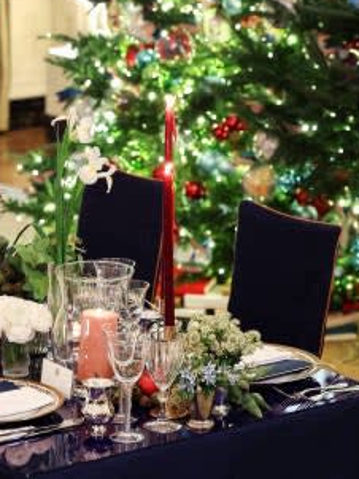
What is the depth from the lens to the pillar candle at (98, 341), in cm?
307.6
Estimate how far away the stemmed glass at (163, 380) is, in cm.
287.1
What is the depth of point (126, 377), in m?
2.859
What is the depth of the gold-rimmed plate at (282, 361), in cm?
326.4
